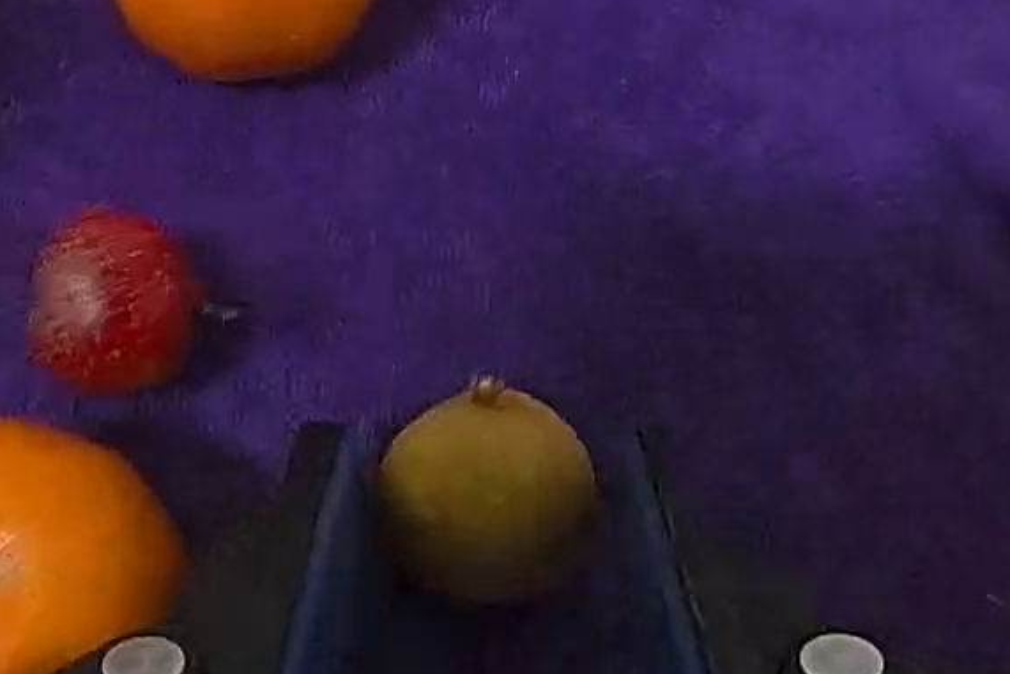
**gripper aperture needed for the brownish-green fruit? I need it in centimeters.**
2.5

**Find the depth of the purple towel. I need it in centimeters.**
19.1

